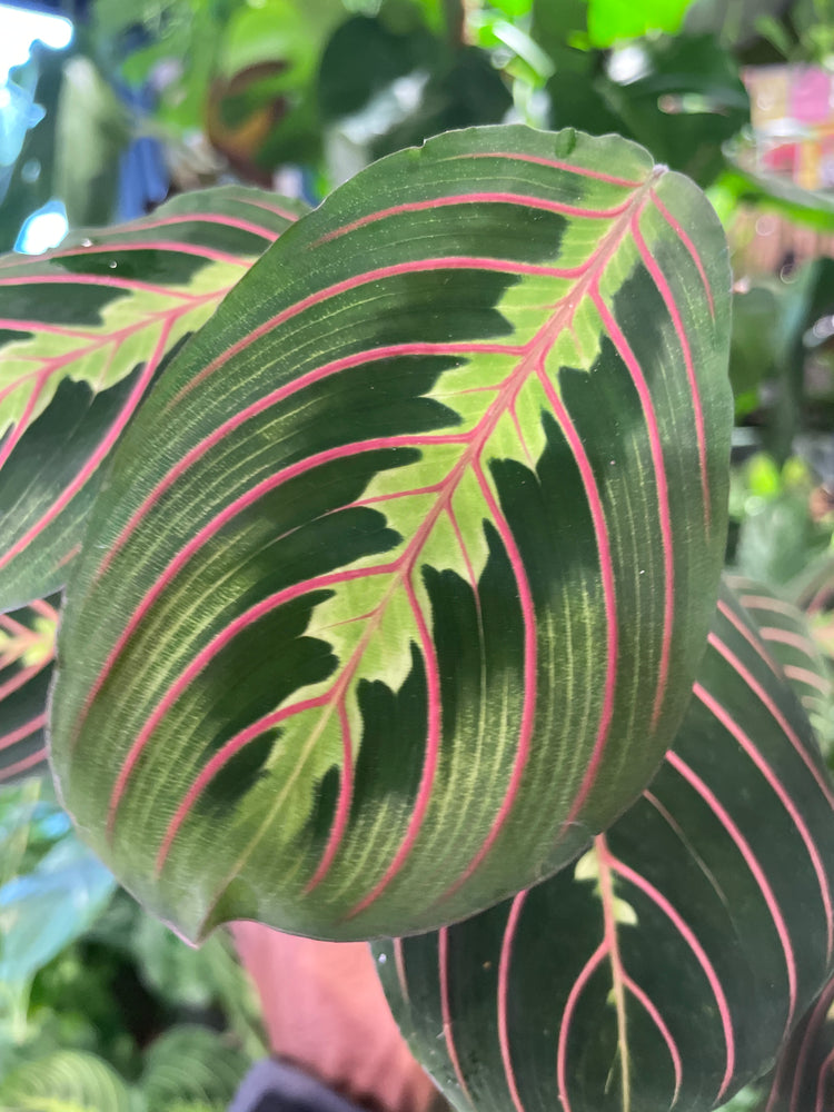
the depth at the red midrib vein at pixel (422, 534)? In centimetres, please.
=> Approximately 11.9 centimetres.
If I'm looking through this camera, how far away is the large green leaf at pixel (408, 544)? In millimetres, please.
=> Approximately 118 millimetres.
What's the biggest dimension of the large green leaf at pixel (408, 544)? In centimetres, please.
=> Approximately 11.5 centimetres.
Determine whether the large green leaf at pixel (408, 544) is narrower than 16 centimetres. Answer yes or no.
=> Yes.
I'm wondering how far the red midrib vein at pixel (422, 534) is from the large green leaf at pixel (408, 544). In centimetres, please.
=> Approximately 0.2 centimetres.
